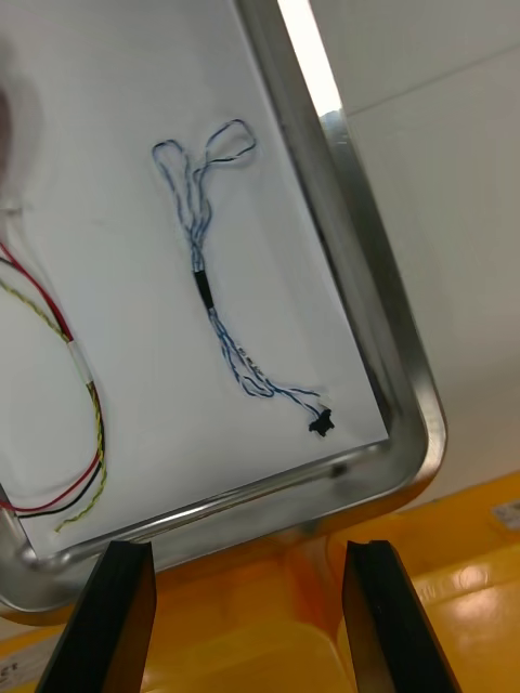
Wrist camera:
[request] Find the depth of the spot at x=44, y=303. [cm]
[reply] Approx. 22.0 cm.
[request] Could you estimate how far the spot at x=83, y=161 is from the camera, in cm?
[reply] Approx. 20.6 cm.
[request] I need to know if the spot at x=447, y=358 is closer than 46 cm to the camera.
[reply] Yep.
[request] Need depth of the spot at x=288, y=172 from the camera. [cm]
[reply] Approx. 20.8 cm.
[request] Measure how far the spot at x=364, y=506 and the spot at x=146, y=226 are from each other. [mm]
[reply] Approx. 177 mm.
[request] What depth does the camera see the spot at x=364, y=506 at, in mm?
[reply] Approx. 213 mm.
